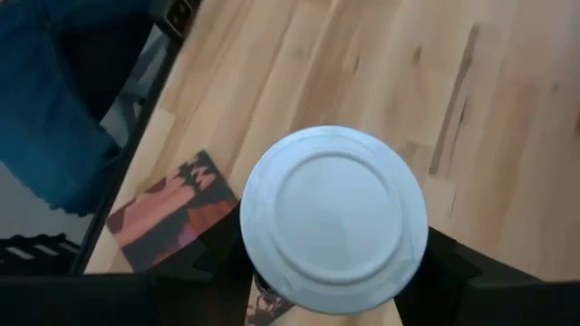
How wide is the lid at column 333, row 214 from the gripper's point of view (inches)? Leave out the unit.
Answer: 1.7
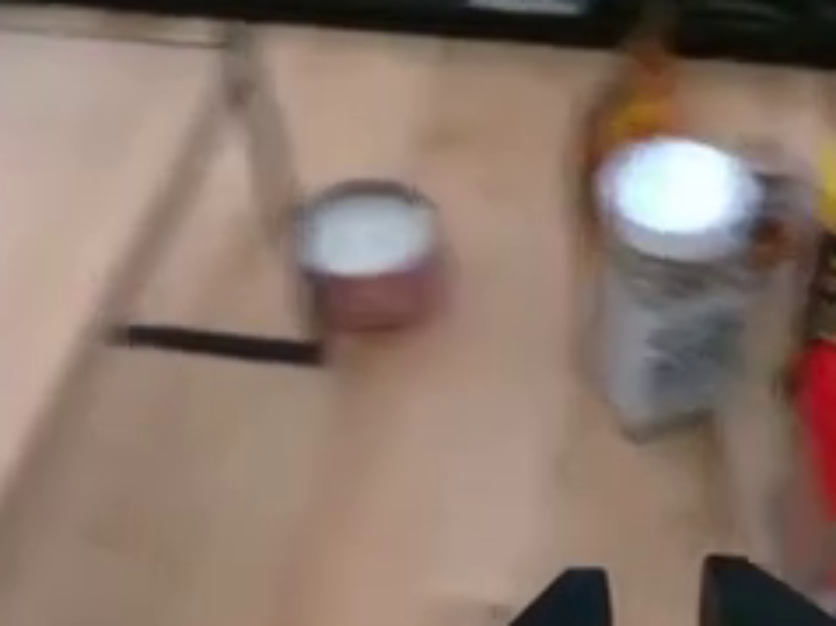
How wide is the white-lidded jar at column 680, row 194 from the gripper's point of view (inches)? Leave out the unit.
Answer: 1.9
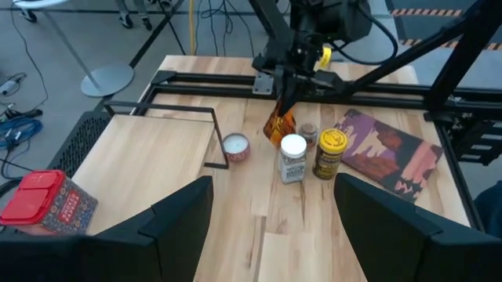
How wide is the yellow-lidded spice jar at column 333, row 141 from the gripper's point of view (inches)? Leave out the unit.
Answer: 1.7
